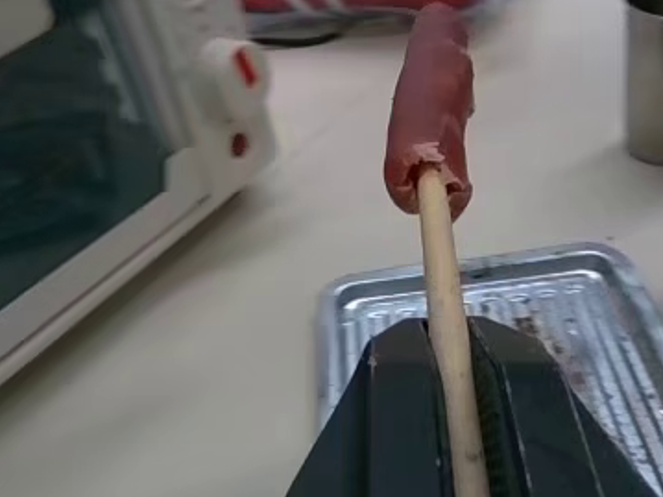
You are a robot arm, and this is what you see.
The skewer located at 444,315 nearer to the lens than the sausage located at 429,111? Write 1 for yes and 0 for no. 1
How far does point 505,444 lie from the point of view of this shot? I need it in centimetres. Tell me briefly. In this image, the depth of point 505,444 is roughly 6.6 centimetres.
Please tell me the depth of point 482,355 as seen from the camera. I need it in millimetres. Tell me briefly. The depth of point 482,355 is 78 millimetres.
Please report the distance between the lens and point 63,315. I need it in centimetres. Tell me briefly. In this image, the depth of point 63,315 is roughly 30.5 centimetres.
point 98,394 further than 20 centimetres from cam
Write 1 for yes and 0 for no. 1
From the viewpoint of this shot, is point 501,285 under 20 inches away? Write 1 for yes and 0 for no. 1
